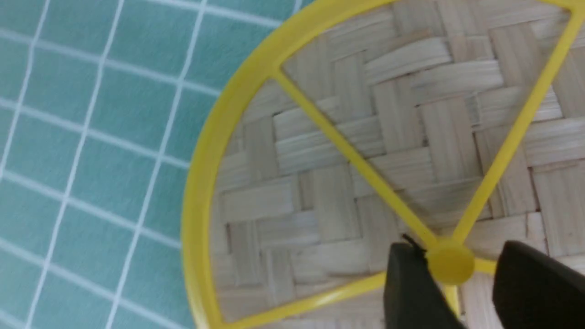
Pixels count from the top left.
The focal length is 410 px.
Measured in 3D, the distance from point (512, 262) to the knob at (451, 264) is 1.8 cm.
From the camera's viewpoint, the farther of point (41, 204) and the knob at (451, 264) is point (41, 204).
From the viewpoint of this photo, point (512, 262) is 10.5 cm away.
